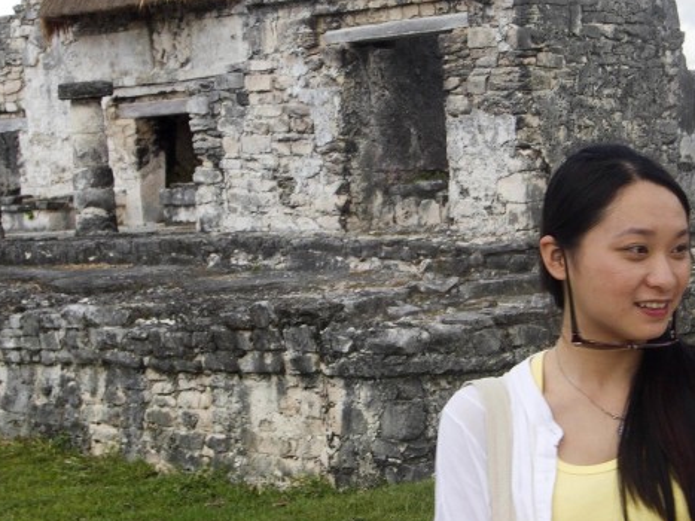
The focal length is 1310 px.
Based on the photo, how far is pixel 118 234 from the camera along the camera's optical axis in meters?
15.6

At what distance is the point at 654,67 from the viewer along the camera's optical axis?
1082 centimetres

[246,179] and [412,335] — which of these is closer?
[412,335]

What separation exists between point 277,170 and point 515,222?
276cm

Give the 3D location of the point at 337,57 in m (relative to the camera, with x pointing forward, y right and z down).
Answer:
(11.51, -0.09, -1.78)

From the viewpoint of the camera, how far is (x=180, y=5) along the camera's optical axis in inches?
732

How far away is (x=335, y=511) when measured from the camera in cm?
609

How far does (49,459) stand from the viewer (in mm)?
8277

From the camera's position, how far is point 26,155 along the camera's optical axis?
21592 mm

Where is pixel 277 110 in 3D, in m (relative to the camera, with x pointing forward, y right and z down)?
(11.92, -0.63, -1.35)

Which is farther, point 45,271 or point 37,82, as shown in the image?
point 37,82

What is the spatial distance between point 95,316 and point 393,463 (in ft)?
7.98

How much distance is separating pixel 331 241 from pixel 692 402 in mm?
8842

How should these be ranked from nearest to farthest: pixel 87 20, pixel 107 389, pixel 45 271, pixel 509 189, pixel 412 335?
pixel 412 335
pixel 107 389
pixel 509 189
pixel 45 271
pixel 87 20

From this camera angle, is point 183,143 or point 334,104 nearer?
point 334,104

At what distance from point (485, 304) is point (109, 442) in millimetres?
2499

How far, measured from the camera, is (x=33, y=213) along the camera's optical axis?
20484mm

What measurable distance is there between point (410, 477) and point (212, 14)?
12.9m

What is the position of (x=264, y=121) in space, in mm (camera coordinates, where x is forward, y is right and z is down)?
(12011, -754, -1269)

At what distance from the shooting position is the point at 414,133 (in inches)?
491

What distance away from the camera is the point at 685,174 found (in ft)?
44.0

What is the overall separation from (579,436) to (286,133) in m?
10.2

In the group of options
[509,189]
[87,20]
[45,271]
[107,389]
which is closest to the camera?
[107,389]
